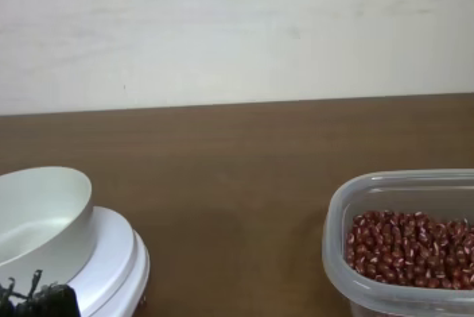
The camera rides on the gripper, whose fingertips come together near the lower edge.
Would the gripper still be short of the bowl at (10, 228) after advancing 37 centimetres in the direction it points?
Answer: no
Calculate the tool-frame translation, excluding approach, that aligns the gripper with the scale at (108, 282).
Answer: left by 0.129 metres, then down by 0.135 metres
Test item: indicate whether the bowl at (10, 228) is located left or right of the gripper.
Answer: left
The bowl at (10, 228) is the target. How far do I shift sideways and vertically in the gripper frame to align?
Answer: left by 0.227 metres, then down by 0.127 metres
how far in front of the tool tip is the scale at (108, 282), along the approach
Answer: around 0.162 metres
